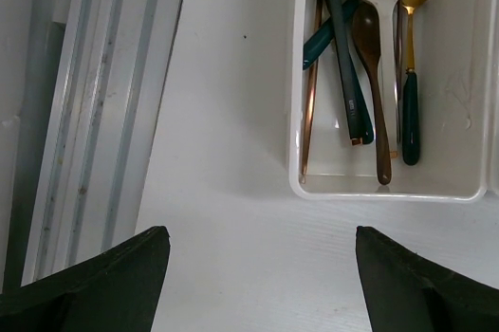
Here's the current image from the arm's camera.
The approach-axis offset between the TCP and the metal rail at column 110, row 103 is 7.8 inches.
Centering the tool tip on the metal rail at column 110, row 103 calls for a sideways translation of 5.7 inches to the left.
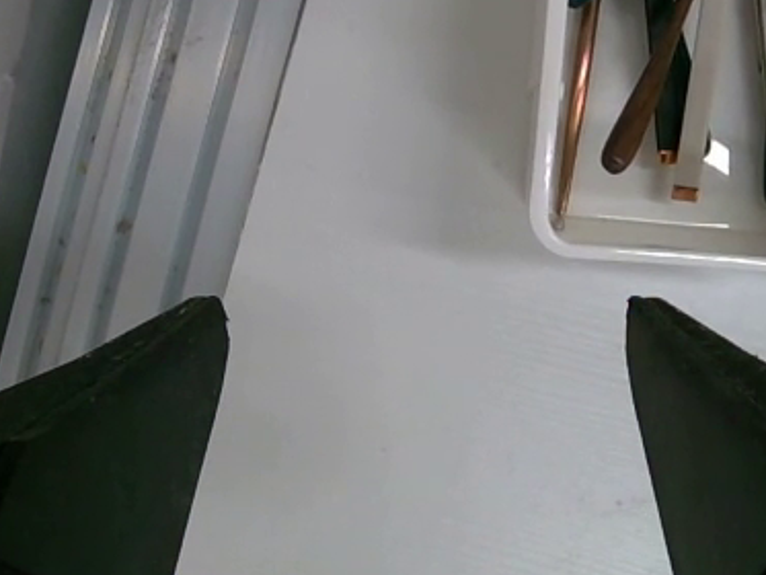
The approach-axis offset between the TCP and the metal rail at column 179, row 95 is 8.1 inches.
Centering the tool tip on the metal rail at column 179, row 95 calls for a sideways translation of 4.8 inches to the left.
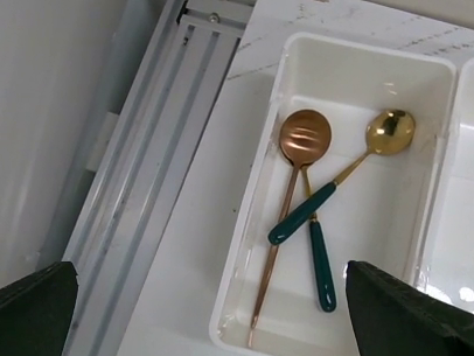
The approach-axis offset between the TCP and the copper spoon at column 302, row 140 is 9.8 inches.
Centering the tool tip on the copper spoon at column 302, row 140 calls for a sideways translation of 3.2 inches to the right.
